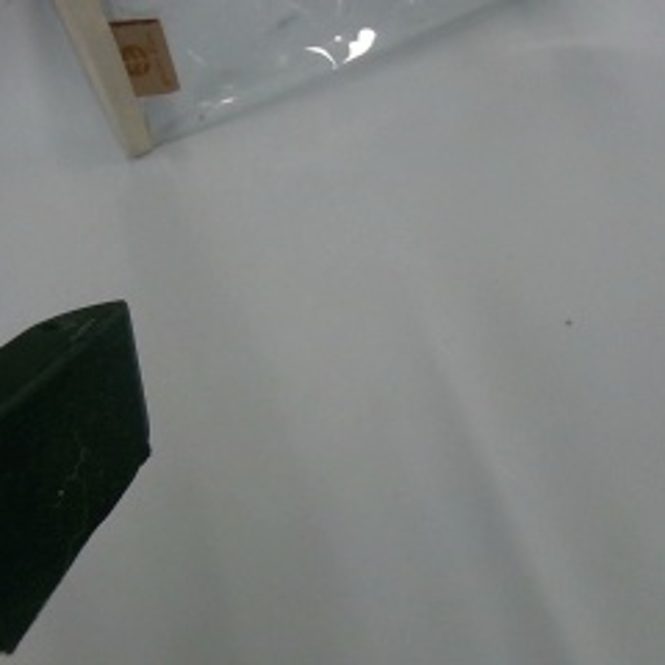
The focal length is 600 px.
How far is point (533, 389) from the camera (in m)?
0.22
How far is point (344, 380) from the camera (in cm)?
22.2
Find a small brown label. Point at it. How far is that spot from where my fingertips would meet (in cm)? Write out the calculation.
Where the fingertips would meet: at (445, 367), depth ≈ 11.2 cm
Small brown label: at (139, 37), depth ≈ 21.7 cm
Forward = object depth - fingertip depth = 21.7 - 11.2 = 10.5 cm
Right of the fingertips ≈ -10.2 cm
Down from the fingertips ≈ -11.4 cm
Total distance = √(forward² + right² + down²) = √(10.5² + (-10.2)² + (-11.4)²) = 18.6 cm
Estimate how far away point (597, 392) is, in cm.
21.7
